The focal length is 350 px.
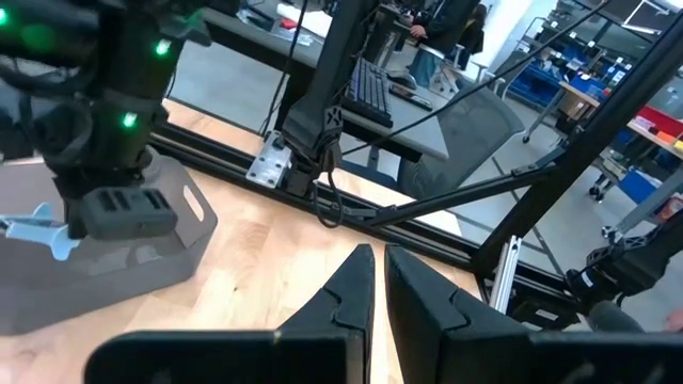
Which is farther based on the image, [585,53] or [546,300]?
[585,53]

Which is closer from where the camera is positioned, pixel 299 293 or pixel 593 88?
pixel 299 293

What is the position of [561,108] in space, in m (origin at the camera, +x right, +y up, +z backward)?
(3.239, 1.303, -5.102)

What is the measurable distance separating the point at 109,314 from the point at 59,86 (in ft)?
0.71

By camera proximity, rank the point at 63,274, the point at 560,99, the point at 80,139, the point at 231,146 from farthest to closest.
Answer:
the point at 560,99, the point at 231,146, the point at 63,274, the point at 80,139

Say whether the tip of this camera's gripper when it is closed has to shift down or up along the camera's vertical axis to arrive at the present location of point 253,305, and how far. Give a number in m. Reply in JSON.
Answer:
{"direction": "down", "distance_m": 0.108}

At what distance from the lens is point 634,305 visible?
8.460 feet

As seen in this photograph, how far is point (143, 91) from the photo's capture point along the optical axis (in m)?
0.24

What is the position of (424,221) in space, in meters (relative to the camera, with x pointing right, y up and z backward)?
(0.156, -0.050, -0.674)

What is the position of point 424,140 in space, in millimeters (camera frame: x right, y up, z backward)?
(200, 139, -863)

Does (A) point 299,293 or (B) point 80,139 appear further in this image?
(A) point 299,293

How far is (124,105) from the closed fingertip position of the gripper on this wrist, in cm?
22.4

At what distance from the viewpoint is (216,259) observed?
0.43 meters

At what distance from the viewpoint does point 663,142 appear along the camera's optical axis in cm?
329.9

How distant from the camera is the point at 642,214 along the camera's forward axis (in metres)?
3.26

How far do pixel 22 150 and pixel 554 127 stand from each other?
6.15 m

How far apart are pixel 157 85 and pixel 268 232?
0.28m

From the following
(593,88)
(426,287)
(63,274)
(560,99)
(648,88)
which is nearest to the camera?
(426,287)

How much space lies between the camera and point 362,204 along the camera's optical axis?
0.61 meters

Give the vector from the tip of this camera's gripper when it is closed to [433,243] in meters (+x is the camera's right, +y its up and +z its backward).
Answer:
(0.151, -0.067, -0.512)

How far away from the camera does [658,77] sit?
0.42 meters

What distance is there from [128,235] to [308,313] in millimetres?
217

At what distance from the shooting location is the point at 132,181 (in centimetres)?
25.5

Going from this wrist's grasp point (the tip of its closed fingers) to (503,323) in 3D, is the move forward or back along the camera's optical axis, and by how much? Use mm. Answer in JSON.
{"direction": "back", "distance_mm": 50}

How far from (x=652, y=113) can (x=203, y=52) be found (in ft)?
14.43

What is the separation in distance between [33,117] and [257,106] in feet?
8.34

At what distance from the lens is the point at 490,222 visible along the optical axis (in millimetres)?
2759
